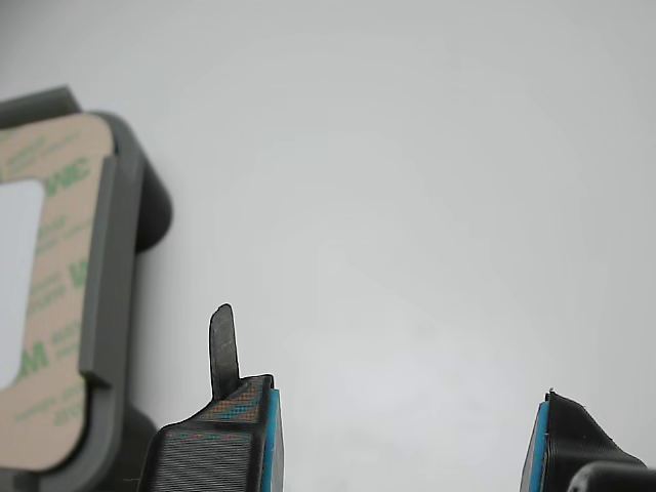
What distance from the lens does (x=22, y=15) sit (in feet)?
1.55

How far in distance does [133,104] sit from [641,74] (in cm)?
31.1

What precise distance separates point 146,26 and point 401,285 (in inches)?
10.10

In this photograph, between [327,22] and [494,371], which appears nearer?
[494,371]

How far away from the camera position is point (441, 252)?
1.118 feet

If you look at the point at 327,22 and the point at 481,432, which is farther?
the point at 327,22

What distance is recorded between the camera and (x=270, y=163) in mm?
375

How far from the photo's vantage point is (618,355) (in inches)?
12.10

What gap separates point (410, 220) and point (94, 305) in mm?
163

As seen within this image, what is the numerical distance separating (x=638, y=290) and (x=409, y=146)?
14.3cm

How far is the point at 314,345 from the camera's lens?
32.7 centimetres

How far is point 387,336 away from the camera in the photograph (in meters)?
0.33

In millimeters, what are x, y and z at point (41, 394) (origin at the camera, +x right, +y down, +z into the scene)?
(-114, 51, 244)

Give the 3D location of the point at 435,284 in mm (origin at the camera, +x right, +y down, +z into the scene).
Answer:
(45, 11, 334)

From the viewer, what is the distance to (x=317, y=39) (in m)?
0.41

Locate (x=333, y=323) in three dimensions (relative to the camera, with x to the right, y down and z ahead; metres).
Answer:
(-0.003, 0.029, 0.331)

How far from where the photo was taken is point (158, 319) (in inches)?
13.48

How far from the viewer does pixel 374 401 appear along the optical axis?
0.31m

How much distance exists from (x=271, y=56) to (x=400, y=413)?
0.744ft

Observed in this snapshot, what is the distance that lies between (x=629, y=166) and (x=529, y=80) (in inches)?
3.07
